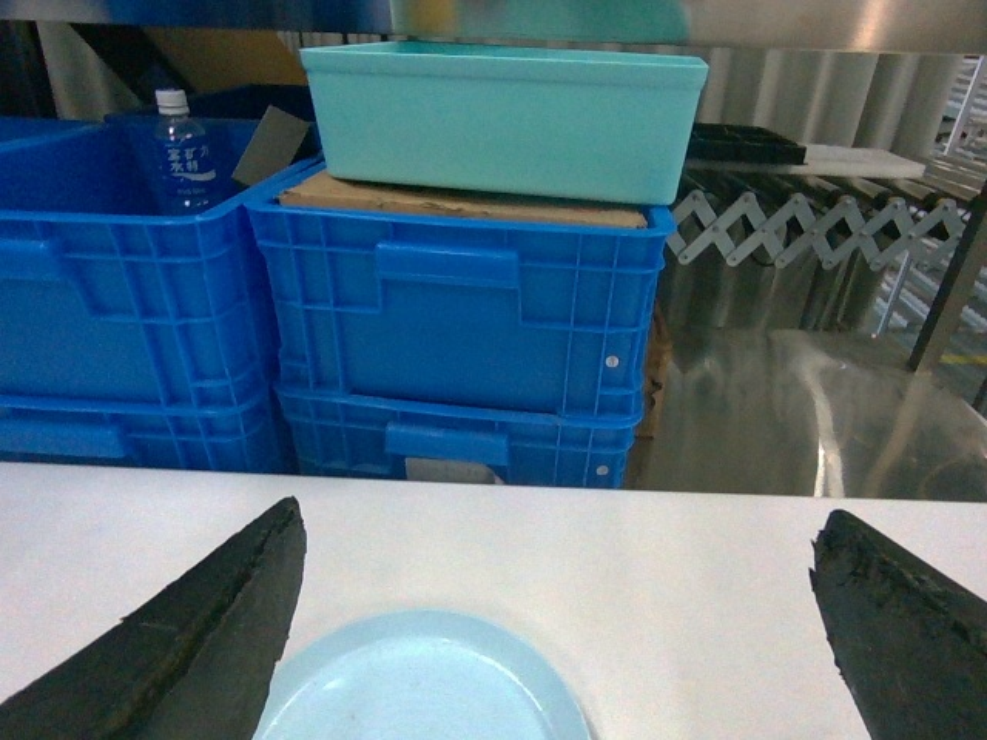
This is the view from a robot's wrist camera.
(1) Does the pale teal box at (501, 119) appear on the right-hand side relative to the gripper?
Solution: no
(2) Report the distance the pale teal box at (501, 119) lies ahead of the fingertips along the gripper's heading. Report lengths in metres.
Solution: 0.438
